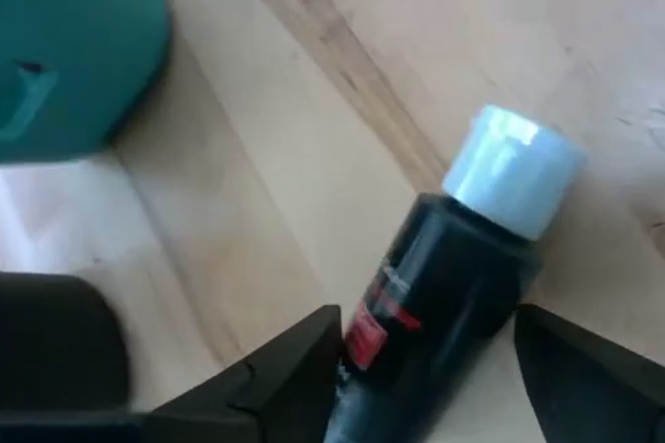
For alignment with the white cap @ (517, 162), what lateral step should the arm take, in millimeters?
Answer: right: 15 millimeters
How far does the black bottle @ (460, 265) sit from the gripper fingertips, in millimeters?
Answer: 28 millimeters
